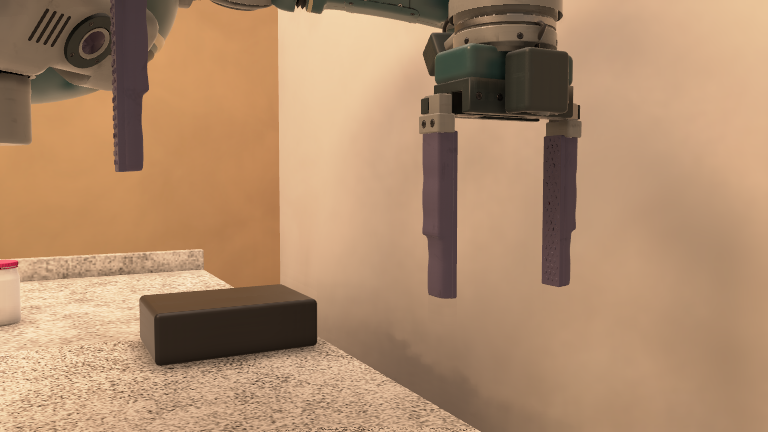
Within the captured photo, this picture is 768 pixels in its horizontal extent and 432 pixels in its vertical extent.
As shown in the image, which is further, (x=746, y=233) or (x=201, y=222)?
(x=201, y=222)

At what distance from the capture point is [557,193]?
420mm

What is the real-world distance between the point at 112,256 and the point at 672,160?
1606 mm

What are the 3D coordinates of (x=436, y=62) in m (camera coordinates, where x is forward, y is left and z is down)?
(0.394, -0.032, -0.095)

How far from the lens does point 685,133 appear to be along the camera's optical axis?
617 mm

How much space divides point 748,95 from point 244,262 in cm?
257.6

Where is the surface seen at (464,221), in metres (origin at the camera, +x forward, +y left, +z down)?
(0.946, -0.119, 0.008)

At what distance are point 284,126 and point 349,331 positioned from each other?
23.42 inches

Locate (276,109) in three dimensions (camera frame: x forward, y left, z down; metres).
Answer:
(2.962, 0.498, -0.494)

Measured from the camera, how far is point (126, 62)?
0.961ft

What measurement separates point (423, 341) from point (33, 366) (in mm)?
599

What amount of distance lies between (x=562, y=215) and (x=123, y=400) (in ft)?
2.095

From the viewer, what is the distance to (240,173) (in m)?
2.899

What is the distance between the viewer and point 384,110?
1.157m

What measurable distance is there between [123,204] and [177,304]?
183.3 centimetres

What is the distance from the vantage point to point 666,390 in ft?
2.114

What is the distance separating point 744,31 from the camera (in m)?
0.563

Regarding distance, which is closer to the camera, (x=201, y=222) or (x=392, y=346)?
(x=392, y=346)

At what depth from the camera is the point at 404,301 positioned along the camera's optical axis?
1.112 meters

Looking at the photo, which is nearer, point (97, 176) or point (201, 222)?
point (97, 176)

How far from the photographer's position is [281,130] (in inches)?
65.30

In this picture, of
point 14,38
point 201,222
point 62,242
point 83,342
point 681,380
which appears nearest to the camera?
point 14,38

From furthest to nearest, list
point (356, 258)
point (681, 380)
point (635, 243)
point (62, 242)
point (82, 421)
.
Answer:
point (62, 242) > point (356, 258) > point (82, 421) > point (635, 243) > point (681, 380)
